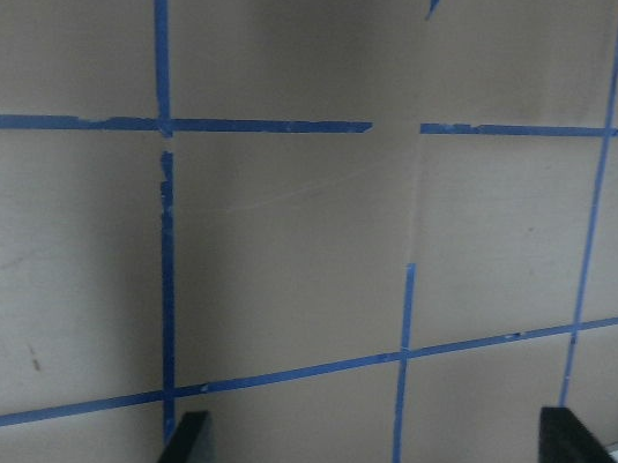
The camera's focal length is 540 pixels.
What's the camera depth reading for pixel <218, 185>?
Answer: 0.460 metres
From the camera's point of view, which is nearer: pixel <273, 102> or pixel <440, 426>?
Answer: pixel <273, 102>
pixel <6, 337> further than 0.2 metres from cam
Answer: yep
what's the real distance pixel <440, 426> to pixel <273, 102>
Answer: 0.408 metres
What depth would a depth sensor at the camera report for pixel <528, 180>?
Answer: 0.576 metres
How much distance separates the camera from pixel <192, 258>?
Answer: 0.465 metres
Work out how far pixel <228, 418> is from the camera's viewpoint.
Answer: 0.510 metres
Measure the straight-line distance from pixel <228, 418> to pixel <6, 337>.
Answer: 0.203 metres
